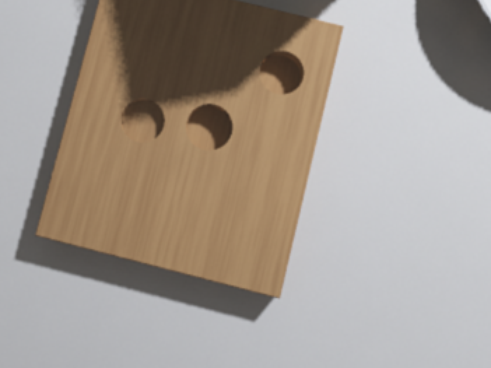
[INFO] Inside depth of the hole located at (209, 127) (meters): 0.010m
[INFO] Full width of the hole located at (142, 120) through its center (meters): 0.021m
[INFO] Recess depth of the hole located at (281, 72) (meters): 0.011m
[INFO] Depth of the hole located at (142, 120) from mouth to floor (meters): 0.005m
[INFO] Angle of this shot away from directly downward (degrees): 4 deg
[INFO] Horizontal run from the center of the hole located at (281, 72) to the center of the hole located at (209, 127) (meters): 0.043m
